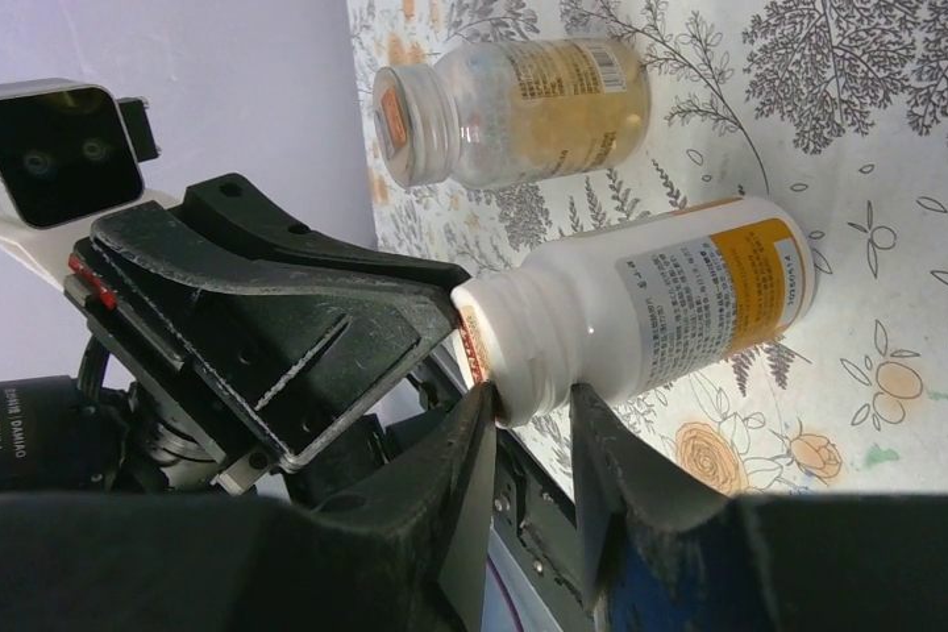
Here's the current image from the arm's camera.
the pill bottle at x=522, y=112 width estimate ... 2 inches.
the pill bottle at x=522, y=112 major axis length ... 4 inches.
